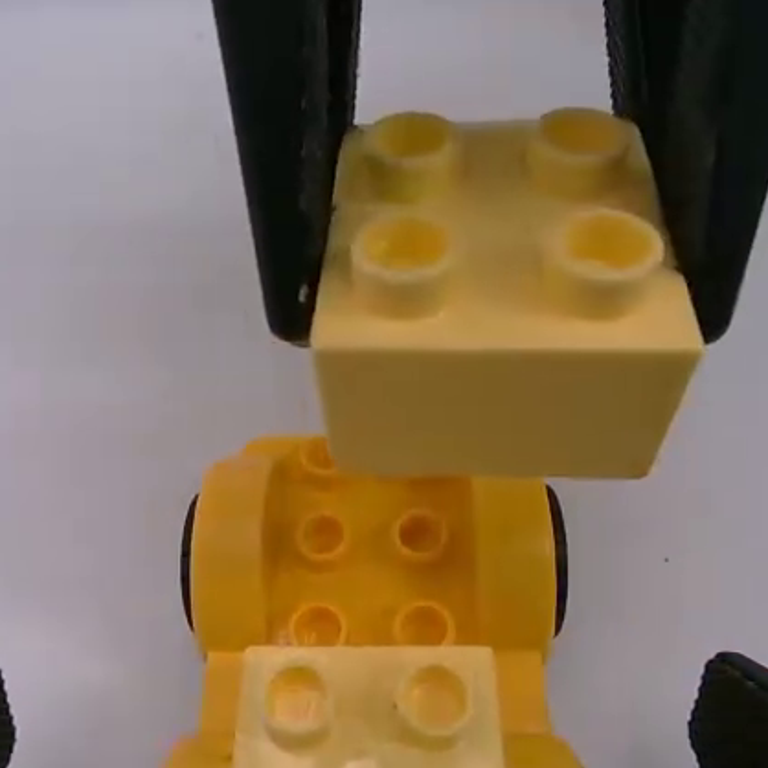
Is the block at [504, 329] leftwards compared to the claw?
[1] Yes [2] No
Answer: [2]
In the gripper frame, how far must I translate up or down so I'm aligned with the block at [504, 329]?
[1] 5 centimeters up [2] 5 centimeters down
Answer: [1]
